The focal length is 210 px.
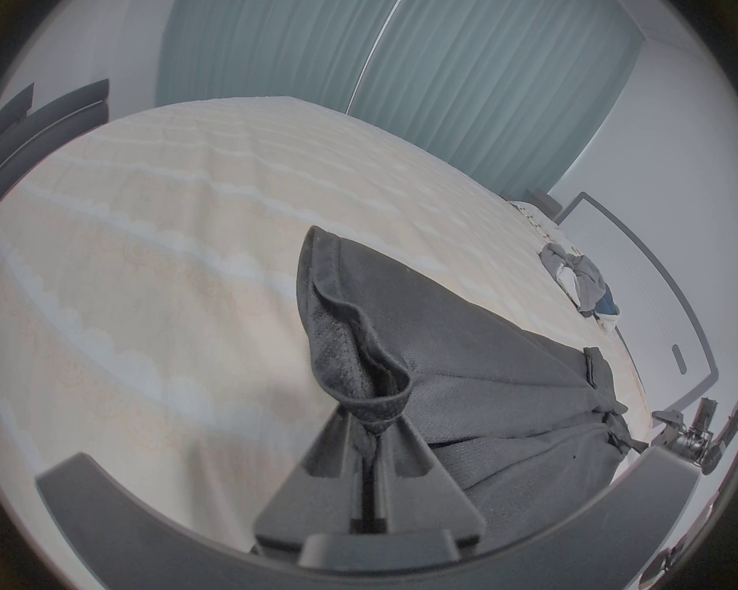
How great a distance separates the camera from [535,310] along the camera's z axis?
0.256 metres

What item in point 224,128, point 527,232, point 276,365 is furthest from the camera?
point 527,232

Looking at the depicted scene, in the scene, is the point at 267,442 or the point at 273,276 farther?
the point at 273,276

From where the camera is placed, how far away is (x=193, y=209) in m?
0.118

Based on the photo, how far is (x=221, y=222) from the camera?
0.123 metres

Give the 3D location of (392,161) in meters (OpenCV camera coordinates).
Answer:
(0.054, -0.302, 0.416)

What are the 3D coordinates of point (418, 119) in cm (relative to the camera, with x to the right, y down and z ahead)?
(32.4, -113.7, 106.9)

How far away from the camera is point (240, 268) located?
11.0 centimetres

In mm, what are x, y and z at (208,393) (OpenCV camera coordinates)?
(-67, 42, 68)

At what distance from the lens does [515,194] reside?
144.1cm

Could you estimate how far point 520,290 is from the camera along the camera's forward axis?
0.896 ft

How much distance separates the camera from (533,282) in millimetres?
329

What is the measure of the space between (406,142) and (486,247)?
34.48 inches

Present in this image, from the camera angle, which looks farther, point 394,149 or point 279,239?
point 394,149

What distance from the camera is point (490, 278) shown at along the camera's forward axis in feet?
0.796

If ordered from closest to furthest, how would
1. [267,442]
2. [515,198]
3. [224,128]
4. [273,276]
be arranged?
[267,442]
[273,276]
[224,128]
[515,198]

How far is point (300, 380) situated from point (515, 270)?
375mm

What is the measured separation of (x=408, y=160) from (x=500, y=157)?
4.215ft

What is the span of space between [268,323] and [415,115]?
1.547m

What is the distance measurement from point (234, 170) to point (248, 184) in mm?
33

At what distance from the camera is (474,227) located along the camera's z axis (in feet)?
1.155

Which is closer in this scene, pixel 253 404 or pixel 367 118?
pixel 253 404

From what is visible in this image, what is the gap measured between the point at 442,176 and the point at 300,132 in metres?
0.443
